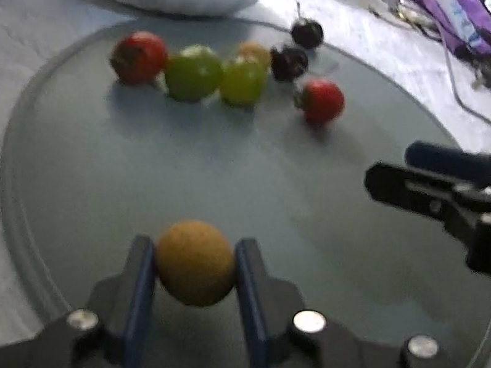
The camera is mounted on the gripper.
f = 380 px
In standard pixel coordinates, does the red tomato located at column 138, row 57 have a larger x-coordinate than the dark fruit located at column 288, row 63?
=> no
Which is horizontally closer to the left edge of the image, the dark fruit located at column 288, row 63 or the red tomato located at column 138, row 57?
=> the red tomato
